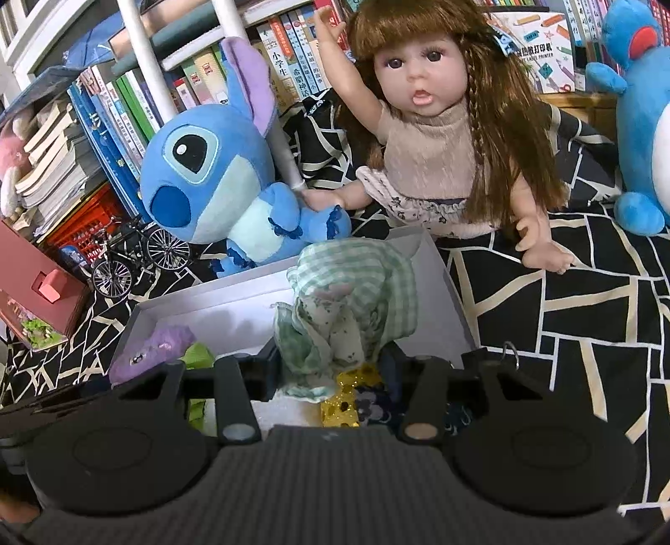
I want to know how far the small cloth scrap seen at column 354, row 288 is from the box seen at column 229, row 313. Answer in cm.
16.9 centimeters.
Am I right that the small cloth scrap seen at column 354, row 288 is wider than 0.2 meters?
No.
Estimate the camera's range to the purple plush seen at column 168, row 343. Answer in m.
0.239 meters.
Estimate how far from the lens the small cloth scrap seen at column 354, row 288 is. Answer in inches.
5.7 inches.
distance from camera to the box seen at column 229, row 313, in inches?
10.8 inches.
